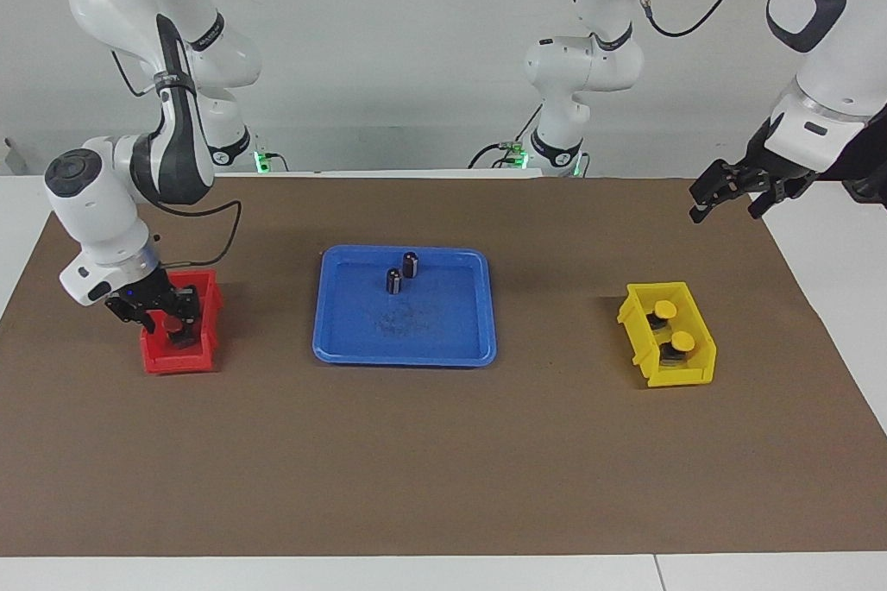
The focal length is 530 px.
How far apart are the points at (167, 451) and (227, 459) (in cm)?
9.9
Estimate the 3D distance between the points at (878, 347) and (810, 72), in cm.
75.4
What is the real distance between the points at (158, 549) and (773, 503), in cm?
95.1
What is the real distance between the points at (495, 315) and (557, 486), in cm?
31.7
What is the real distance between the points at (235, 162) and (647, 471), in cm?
109.5
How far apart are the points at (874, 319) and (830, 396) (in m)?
0.237
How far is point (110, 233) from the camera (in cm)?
67.8
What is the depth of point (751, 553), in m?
0.794
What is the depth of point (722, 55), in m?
1.714
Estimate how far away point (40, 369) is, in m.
0.945
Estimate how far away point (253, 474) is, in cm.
84.9
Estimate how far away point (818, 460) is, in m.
0.880
